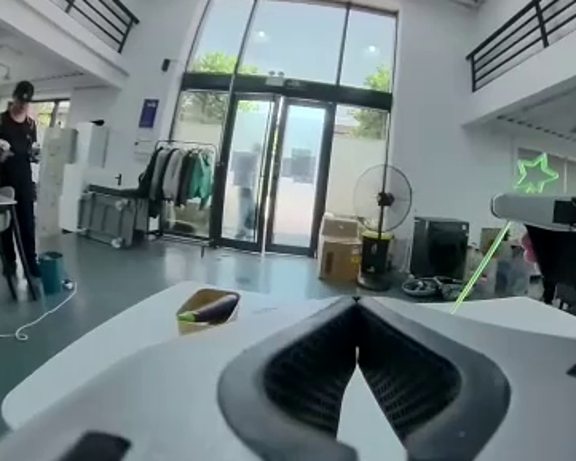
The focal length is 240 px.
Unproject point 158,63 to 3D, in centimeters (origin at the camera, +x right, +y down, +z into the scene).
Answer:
(-236.0, -264.0, 341.9)

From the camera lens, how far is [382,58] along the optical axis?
3289 mm

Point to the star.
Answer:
[540, 173]

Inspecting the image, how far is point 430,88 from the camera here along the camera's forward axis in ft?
9.924

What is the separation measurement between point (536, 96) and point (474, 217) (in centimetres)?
225.9

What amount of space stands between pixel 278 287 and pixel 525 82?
381.6 cm

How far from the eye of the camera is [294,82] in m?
3.478

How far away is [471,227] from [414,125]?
2.030 meters

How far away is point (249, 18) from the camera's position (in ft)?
11.245

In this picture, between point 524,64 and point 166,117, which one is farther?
point 166,117

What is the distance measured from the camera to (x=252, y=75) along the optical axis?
3.527 meters

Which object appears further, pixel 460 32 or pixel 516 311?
pixel 460 32

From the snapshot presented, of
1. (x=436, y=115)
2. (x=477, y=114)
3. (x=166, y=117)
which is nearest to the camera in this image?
(x=477, y=114)

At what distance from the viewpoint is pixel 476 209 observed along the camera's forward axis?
3.243 metres

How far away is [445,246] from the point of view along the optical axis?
112.49 inches

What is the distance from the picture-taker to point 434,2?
2629 mm

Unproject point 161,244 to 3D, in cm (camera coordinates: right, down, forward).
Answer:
(-193.6, 26.2, 375.0)

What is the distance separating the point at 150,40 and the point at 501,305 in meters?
5.520
